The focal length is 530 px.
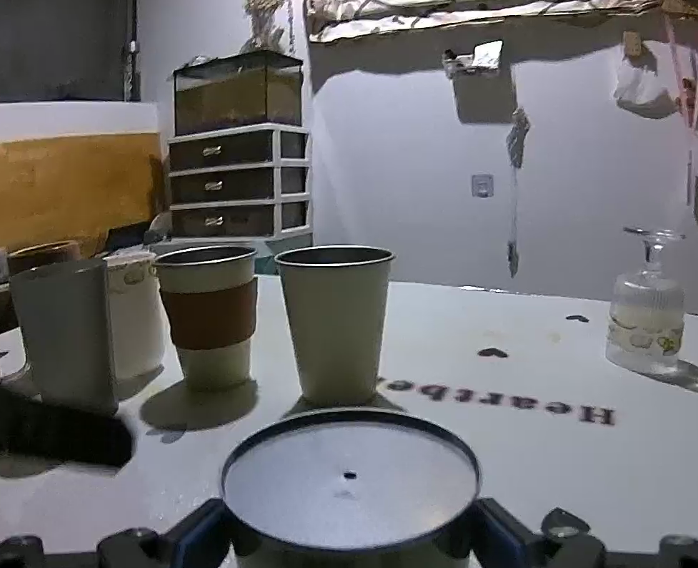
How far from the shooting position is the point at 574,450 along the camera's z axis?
28.7 cm

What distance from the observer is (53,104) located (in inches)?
48.42

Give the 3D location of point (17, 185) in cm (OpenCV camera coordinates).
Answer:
(-82.0, -28.0, 113.1)

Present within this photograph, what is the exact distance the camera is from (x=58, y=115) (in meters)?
1.252

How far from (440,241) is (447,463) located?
121.1 centimetres

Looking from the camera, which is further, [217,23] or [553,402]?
[217,23]

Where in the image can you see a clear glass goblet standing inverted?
(648, 310)

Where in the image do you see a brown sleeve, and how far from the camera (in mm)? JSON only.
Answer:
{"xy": [208, 320], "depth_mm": 373}

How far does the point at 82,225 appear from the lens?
133.4cm

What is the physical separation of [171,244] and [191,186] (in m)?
0.157

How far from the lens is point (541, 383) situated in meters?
0.388

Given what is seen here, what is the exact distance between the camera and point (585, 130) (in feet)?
3.631

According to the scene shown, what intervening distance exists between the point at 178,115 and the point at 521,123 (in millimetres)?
868

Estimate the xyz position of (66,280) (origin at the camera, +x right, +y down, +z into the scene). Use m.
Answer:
(-0.182, -0.008, 0.310)

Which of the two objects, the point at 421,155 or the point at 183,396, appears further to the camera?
the point at 421,155

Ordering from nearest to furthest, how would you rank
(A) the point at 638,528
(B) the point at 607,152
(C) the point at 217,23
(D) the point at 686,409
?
1. (A) the point at 638,528
2. (D) the point at 686,409
3. (B) the point at 607,152
4. (C) the point at 217,23

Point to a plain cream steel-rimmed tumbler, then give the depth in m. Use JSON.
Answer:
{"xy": [337, 324], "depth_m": 0.337}

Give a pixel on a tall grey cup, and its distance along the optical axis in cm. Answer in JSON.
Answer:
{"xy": [66, 331], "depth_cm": 31.6}

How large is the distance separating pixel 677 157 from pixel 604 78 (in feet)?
0.795

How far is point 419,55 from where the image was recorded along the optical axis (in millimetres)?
1230

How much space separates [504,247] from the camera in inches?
49.06
